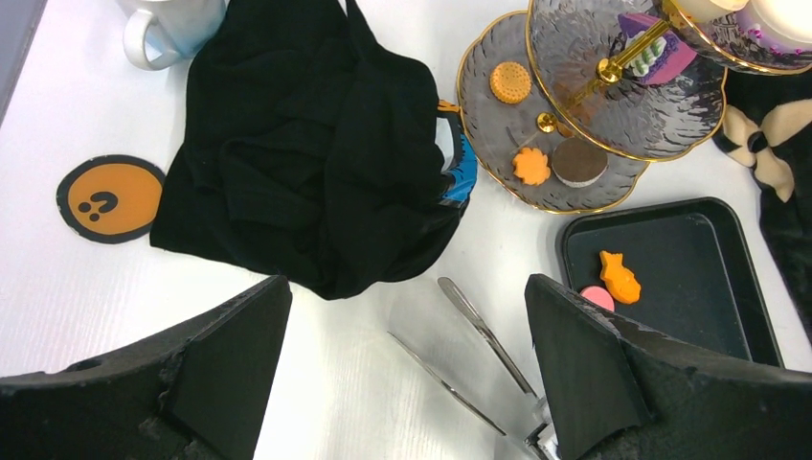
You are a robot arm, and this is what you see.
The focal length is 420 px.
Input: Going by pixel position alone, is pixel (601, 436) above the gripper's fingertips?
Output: No.
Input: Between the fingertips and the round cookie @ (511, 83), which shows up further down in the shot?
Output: The fingertips are further down in the shot.
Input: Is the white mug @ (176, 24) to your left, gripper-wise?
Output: Yes
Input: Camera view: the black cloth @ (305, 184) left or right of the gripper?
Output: The black cloth @ (305, 184)? left.
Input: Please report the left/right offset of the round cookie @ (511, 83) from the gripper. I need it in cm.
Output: 11.6 cm right, more or less.
